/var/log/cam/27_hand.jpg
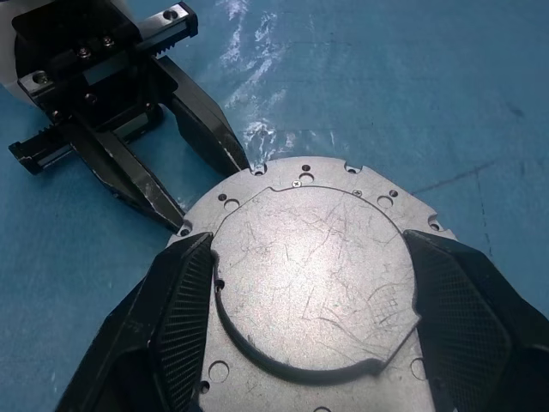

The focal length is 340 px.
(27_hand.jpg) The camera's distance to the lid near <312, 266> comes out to 4 inches.
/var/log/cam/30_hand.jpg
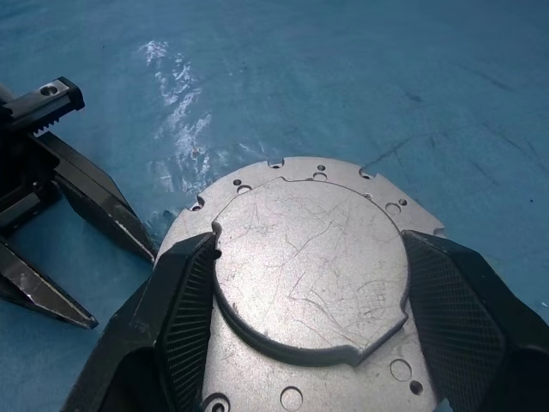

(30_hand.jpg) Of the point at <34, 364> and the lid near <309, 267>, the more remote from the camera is the point at <34, 364>.
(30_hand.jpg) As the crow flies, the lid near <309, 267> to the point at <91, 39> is 10 inches.
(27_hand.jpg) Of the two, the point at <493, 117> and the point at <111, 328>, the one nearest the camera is the point at <111, 328>.
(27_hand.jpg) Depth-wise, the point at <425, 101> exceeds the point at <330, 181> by 3 inches.
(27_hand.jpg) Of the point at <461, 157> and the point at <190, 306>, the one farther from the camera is the point at <461, 157>.
